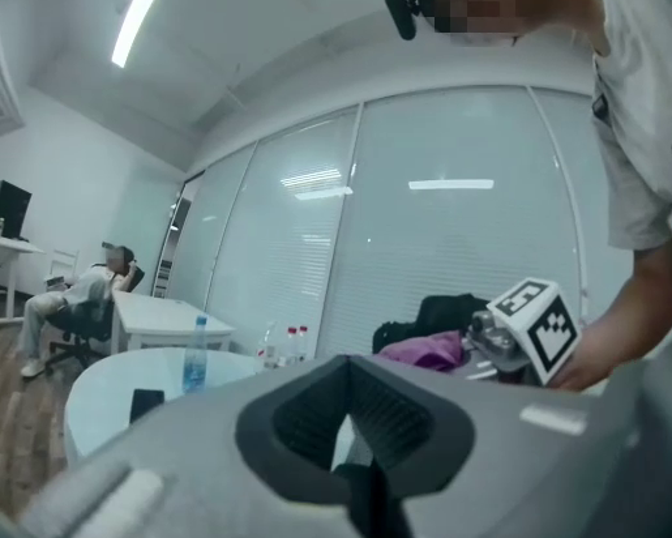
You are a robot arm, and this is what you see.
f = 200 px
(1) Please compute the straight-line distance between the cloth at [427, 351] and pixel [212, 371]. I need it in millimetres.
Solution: approximately 773mm
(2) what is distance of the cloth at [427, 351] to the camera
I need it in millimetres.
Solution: approximately 182mm
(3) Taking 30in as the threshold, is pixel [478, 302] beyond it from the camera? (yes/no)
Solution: no
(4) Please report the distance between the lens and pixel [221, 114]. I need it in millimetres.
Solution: approximately 2475mm
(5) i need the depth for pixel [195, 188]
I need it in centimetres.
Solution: approximately 265.0cm
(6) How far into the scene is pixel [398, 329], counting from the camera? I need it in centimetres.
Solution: approximately 58.0cm
